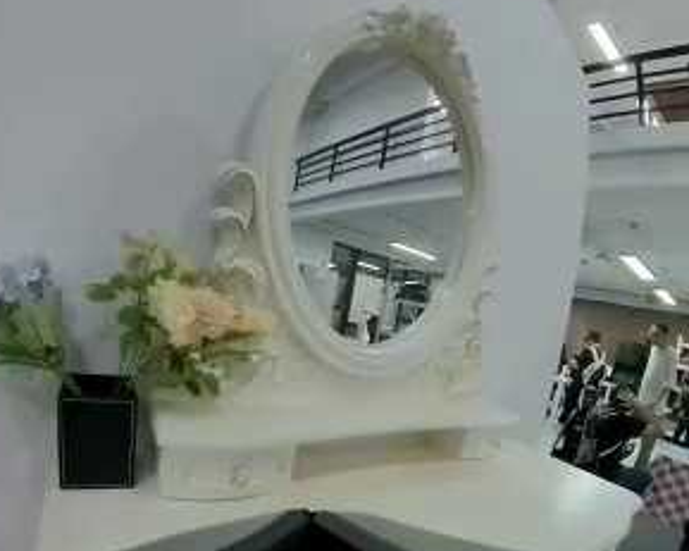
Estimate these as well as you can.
How far away does pixel x=501, y=537 sit from the point where this was shot? 39.5 centimeters
Which of these two is further from the camera: pixel x=268, y=425, the tabletop at pixel x=504, y=497? the tabletop at pixel x=504, y=497
how much further back is pixel x=480, y=277 compared to pixel x=98, y=63 38.9 centimeters
Which sits in front relative to the camera, pixel x=561, y=65 or pixel x=475, y=473? pixel x=475, y=473
At what distance from the camera does pixel x=554, y=127 appear? 105.7 centimeters
